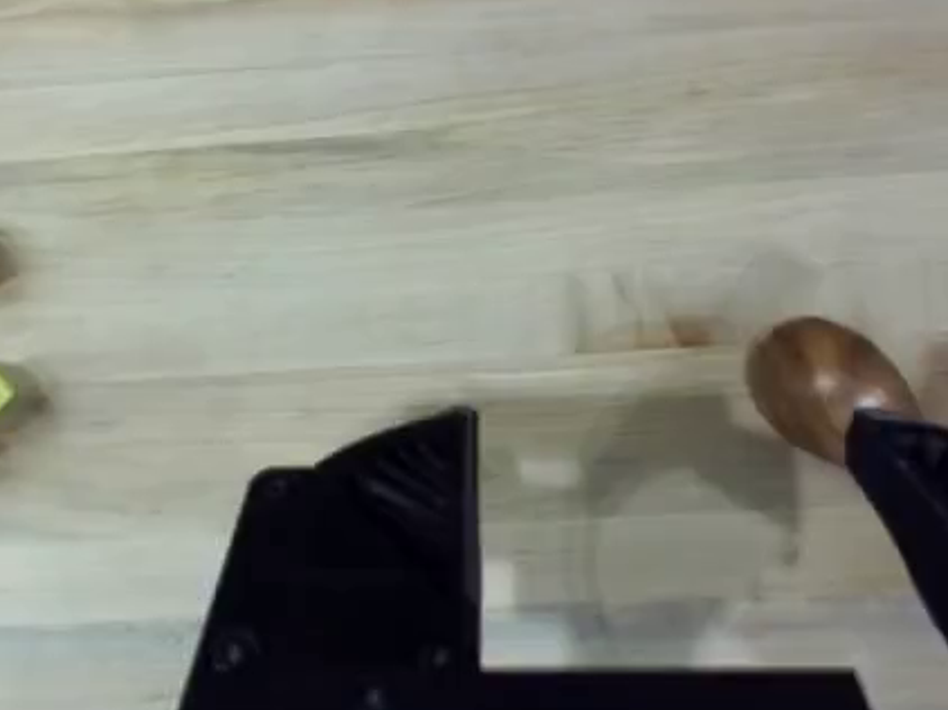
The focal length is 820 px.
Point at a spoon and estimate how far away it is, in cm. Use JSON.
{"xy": [823, 387], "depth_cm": 44.0}
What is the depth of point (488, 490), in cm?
45.9
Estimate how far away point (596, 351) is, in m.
0.465
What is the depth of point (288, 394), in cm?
47.5
